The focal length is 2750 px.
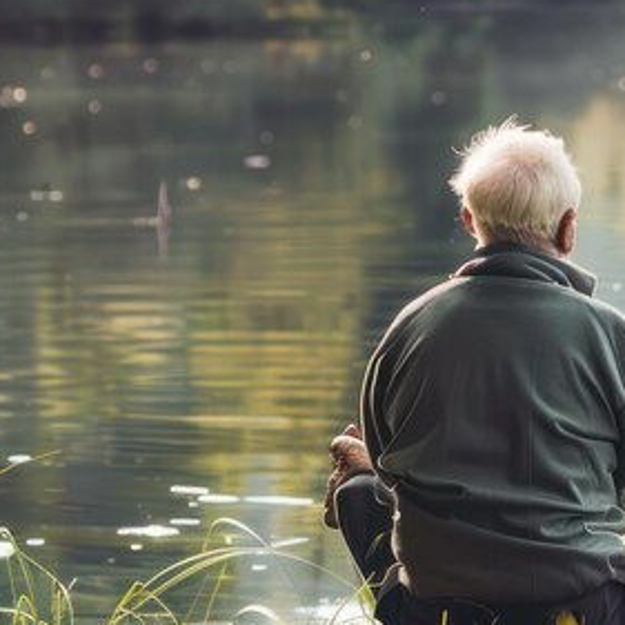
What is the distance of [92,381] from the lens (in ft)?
41.6

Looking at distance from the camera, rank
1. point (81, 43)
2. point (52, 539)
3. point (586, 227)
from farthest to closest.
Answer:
1. point (81, 43)
2. point (586, 227)
3. point (52, 539)

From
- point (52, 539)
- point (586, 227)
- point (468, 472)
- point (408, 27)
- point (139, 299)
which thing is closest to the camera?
point (468, 472)

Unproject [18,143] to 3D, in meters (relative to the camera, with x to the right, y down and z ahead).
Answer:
(-3.03, -1.75, 28.45)

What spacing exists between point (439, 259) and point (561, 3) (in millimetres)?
55955

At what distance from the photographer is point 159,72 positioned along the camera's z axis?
1709 inches

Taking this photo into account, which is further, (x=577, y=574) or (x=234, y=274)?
(x=234, y=274)

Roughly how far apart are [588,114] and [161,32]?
79.8 ft

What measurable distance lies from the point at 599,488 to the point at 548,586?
0.74 feet

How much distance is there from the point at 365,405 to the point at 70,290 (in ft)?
35.1

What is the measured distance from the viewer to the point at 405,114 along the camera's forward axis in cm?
3317

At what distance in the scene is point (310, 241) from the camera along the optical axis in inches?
747

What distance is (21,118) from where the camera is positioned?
32.0 m

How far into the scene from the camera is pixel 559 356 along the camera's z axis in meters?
5.43

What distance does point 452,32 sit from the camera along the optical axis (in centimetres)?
6014

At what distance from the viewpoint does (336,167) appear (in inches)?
1004

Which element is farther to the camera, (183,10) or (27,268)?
(183,10)

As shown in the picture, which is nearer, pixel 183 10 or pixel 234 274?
pixel 234 274

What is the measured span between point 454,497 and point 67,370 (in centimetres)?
770

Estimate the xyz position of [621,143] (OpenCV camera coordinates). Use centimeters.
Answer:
(316, -173, 2807)

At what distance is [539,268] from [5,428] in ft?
20.6

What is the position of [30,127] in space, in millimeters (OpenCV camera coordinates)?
(-3139, -2051, 30596)

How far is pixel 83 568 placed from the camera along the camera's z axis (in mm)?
8745
